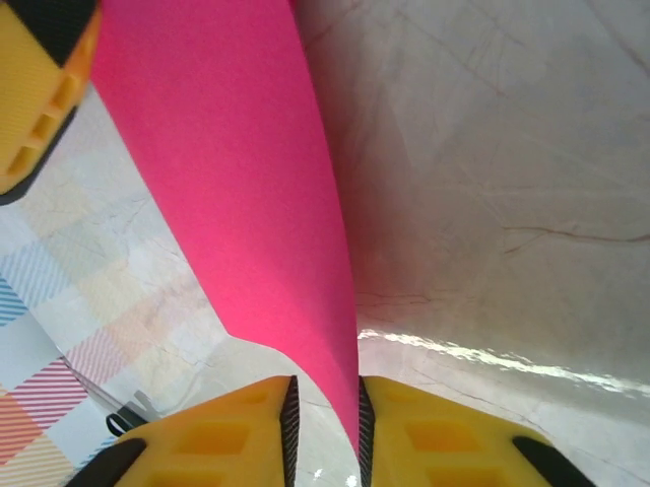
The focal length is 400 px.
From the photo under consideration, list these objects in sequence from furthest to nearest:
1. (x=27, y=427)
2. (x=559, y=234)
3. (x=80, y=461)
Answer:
(x=80, y=461)
(x=27, y=427)
(x=559, y=234)

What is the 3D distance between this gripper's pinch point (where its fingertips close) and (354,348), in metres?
0.017

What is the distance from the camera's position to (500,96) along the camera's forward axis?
0.060 metres

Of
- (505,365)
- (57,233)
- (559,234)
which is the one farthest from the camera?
(57,233)

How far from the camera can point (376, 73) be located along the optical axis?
0.231 ft

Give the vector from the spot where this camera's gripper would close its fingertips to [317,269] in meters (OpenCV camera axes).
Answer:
(-0.002, -0.029, 0.013)

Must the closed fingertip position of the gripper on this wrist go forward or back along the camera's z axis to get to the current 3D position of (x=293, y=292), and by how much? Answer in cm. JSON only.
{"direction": "forward", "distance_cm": 2.7}

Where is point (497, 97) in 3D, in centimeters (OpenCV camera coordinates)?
(2.7, -2.3, 6.1)

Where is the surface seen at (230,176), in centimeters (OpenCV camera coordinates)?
(-2.4, -1.8, 10.6)

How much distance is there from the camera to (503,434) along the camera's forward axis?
0.063 meters

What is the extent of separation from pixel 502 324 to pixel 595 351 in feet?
0.054

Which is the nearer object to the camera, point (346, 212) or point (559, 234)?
point (559, 234)

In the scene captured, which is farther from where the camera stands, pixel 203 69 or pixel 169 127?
pixel 169 127

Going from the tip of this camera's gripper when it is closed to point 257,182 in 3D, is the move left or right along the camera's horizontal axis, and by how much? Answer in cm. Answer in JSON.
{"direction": "left", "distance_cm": 1.7}

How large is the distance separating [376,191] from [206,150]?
0.050 meters

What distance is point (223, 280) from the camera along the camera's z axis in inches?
5.64

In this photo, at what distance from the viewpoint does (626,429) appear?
0.256ft

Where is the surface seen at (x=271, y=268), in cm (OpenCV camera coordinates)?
(-1.4, 0.7, 11.9)

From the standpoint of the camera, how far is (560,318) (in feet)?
0.243

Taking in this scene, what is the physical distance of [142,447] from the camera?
61mm

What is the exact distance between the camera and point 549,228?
0.218 ft

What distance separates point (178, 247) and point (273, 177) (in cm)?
7.6

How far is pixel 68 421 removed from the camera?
628 millimetres

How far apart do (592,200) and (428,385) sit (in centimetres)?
6.6

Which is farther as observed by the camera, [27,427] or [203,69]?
[27,427]

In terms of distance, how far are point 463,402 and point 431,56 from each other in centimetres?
8.4

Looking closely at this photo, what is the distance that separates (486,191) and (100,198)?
0.168 meters
